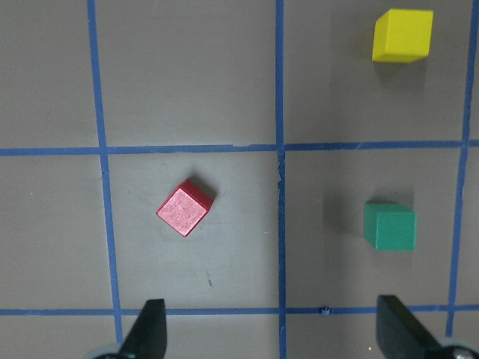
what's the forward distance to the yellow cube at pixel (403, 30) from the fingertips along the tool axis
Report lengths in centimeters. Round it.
23 cm
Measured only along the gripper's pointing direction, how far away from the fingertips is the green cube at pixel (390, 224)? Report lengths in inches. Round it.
10 in
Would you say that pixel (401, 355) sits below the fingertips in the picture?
Yes
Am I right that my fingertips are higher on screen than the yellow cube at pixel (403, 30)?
No
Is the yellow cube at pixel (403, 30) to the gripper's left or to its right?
Right
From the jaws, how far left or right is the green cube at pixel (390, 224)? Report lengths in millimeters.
164 mm right
